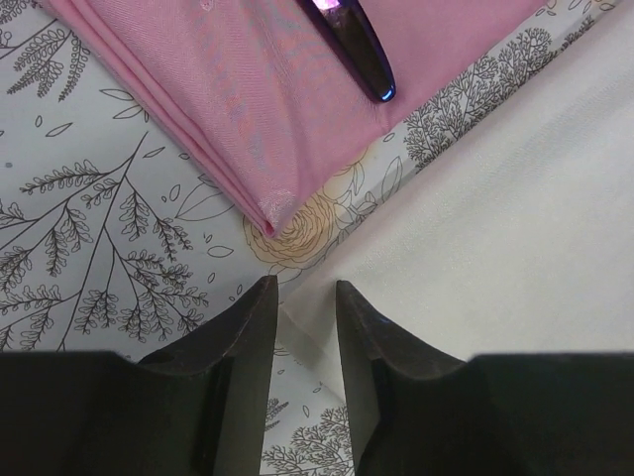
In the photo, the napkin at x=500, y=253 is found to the right of the gripper.
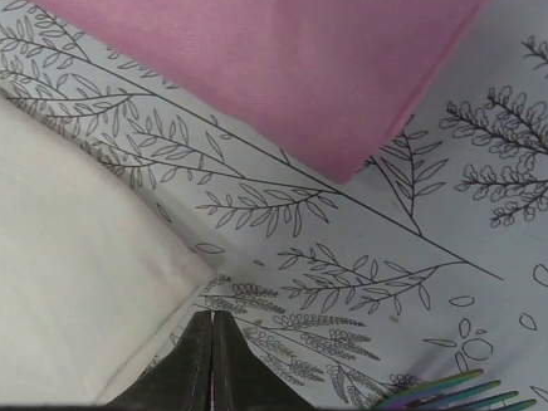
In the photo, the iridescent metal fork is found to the right of the gripper.
